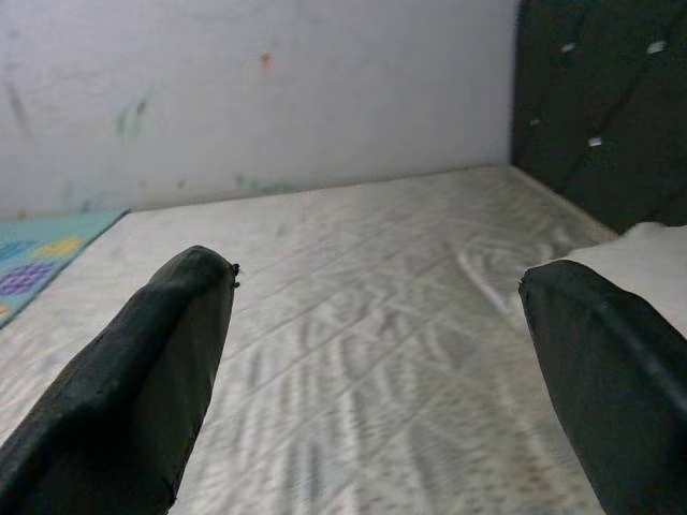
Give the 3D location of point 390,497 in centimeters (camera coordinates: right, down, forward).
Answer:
(4.8, 25.5, 46.0)

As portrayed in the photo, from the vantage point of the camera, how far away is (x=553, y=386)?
9.3cm

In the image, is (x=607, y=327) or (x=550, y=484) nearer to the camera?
(x=607, y=327)

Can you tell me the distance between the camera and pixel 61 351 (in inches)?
30.12

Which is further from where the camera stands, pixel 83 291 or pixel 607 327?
pixel 83 291

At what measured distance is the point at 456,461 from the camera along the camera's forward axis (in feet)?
1.605

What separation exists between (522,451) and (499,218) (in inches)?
25.61

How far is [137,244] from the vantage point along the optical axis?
3.768 feet

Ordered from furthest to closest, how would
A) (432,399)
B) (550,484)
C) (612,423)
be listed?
(432,399) → (550,484) → (612,423)

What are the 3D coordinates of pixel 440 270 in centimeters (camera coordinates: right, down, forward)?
(18.9, 3.4, 86.6)

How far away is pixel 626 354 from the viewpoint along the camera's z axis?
6.8cm

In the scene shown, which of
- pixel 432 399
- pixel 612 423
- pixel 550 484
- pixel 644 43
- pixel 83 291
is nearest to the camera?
pixel 612 423

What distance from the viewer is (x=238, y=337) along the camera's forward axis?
737mm

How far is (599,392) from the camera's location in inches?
2.94

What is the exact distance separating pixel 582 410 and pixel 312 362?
604 mm

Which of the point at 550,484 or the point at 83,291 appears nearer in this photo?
the point at 550,484

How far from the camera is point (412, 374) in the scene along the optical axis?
2.026 feet

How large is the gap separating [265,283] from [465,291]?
15.30 inches

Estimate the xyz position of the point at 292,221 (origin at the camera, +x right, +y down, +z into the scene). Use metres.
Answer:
(-0.138, -0.085, 1.163)

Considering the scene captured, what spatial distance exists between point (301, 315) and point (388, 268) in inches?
8.48

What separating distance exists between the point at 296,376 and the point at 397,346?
16.0cm

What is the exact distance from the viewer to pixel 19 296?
96.2 centimetres

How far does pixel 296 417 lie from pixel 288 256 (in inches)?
18.48
